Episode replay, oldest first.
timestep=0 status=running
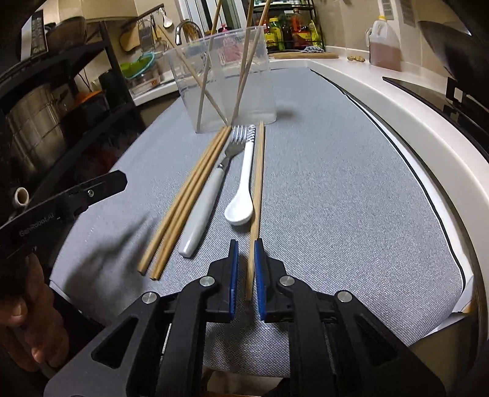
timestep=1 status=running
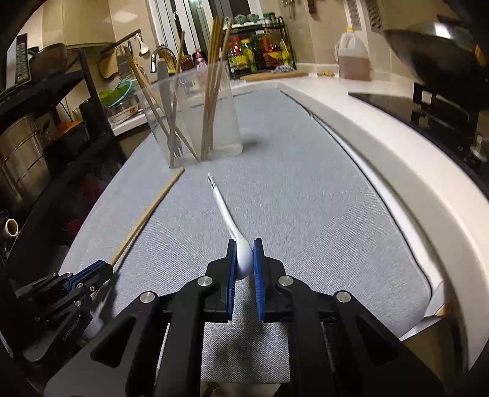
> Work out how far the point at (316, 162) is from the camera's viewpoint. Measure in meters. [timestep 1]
about 0.243 meters
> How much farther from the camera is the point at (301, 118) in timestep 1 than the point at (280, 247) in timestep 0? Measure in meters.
0.240 meters
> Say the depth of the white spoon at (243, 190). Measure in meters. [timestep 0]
about 0.168 meters
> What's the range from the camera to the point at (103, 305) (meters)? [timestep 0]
about 0.113 meters
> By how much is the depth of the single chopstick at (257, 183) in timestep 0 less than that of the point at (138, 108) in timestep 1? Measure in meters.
0.911 meters
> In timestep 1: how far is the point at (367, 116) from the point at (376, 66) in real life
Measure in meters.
about 0.692 meters
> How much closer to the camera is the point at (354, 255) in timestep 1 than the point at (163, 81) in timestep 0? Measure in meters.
0.938 meters
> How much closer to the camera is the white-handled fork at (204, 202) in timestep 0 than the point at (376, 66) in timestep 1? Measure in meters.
0.348 meters
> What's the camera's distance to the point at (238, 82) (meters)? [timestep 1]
about 0.821 meters
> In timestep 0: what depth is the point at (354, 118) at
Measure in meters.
about 0.239 meters
